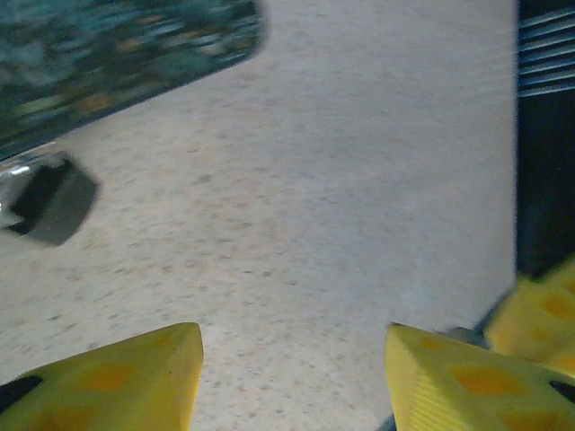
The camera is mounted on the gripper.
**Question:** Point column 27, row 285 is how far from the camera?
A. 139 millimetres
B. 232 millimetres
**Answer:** A

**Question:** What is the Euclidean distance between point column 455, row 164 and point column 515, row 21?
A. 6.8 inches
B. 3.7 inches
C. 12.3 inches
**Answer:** C

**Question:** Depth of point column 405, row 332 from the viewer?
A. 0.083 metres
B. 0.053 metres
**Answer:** A

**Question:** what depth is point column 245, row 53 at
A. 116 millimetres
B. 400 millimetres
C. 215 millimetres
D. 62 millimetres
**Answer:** A

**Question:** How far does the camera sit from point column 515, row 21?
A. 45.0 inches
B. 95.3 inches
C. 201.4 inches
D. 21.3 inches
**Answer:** D

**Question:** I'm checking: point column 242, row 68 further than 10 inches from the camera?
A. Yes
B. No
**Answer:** B

